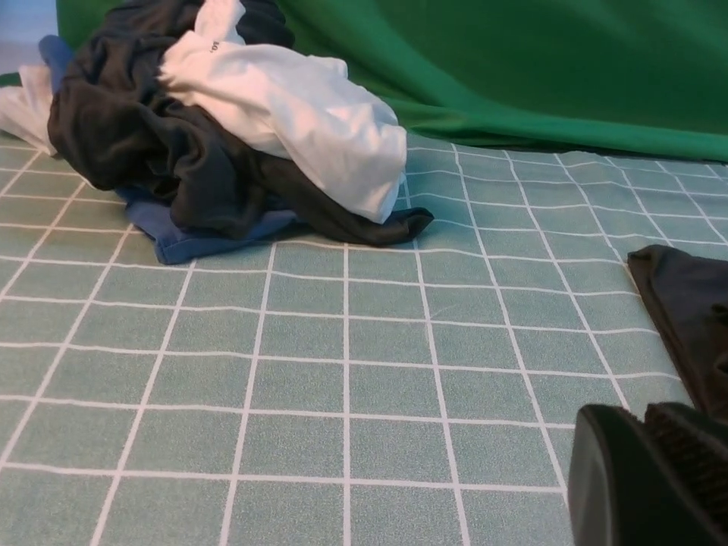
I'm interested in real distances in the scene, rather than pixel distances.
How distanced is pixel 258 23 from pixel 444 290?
0.751 feet

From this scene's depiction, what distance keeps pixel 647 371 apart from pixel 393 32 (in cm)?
34.7

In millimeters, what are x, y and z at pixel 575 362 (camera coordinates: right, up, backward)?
(116, -50, -376)

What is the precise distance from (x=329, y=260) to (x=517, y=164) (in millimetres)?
236

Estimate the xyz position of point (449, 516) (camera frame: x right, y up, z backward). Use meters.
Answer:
(0.035, -0.101, -0.283)

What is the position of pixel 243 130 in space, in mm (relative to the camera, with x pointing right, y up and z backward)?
(-71, 84, -408)

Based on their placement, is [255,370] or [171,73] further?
[171,73]

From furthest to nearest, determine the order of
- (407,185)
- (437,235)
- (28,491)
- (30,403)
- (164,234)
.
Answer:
(407,185) > (437,235) > (164,234) > (30,403) > (28,491)

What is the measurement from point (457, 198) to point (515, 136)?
0.123 meters

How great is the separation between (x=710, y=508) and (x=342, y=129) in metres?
0.350

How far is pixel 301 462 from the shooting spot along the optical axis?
0.300 m

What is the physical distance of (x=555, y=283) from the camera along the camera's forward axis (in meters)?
0.441

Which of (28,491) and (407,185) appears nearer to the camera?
(28,491)

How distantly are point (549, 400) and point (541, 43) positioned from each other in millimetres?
348

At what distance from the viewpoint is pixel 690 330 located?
39.4 centimetres

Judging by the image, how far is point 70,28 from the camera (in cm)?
61.6

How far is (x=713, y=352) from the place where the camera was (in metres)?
0.379

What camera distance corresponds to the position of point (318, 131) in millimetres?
406

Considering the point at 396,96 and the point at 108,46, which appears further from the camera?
the point at 396,96

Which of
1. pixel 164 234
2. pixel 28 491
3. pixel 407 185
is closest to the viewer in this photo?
pixel 28 491

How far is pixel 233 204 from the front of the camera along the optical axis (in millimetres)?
410

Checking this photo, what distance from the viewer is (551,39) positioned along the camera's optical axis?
57.5 centimetres

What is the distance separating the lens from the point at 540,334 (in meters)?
0.395
